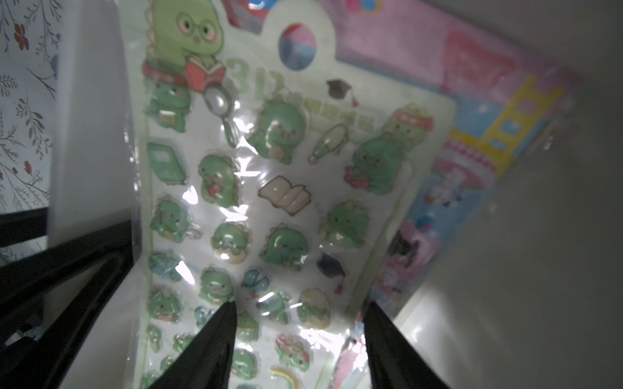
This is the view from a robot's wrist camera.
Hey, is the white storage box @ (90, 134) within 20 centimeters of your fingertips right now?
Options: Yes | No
Yes

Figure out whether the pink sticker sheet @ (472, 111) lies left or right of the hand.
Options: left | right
right

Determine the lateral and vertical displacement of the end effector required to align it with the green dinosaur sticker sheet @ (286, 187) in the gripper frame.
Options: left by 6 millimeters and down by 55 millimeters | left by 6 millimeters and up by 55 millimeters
left by 6 millimeters and up by 55 millimeters

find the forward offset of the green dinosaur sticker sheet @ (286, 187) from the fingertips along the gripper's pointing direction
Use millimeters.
6 millimeters

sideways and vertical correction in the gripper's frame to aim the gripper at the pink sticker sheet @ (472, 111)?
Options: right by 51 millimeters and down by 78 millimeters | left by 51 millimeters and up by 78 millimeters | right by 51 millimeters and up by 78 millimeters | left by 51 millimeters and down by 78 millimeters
right by 51 millimeters and up by 78 millimeters

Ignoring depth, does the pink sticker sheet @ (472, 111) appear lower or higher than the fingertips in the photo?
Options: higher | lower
higher

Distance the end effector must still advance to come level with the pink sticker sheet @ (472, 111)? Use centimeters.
0.7 centimeters

